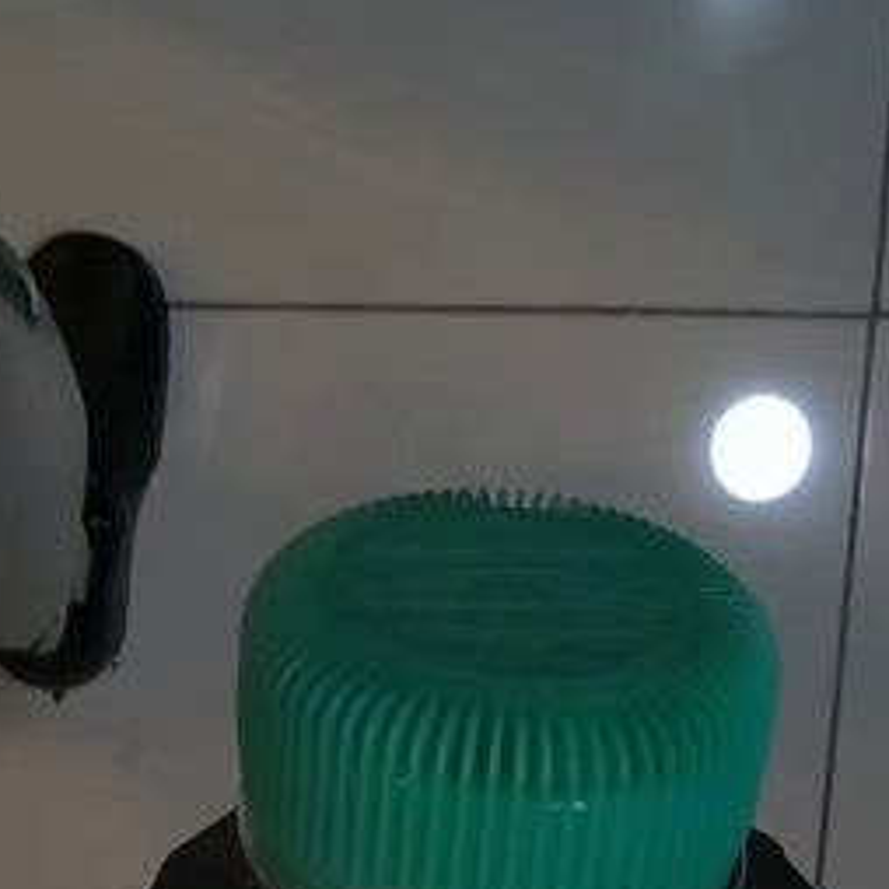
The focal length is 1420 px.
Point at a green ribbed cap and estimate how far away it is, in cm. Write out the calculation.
Location: (502, 694)
Edges: (239, 743), (768, 743)
Span in pixels = 768 - 239 = 529 px
Physical span ≈ 2.7 cm
Depth = focal length · physical span / span in pixels = 1420 · 2.7 / 529 = 7.2 cm
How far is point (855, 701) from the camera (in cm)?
63.1
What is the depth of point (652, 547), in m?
0.078
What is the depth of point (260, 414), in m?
0.618
